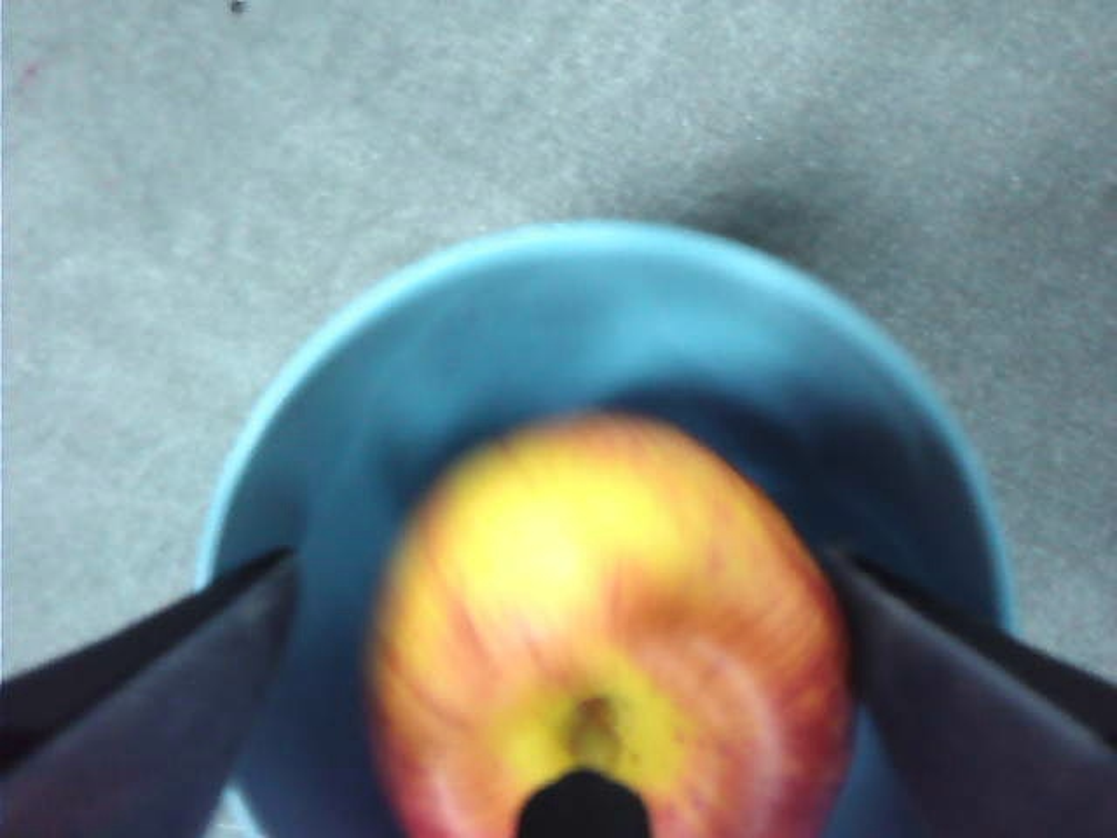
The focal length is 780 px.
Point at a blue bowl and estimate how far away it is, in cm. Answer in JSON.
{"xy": [513, 327], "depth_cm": 14.2}
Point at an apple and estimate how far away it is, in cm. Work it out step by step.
Location: (599, 603)
Opposite edges: (370, 625), (843, 625)
Size in the image = 843 - 370 = 473 px
True size ≈ 7.1 cm
Distance = focal length * true size / size in the image = 780 * 7.1 / 473 = 11.7 cm
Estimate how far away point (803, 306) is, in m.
0.11
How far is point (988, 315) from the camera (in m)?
0.17
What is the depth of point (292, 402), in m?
0.12
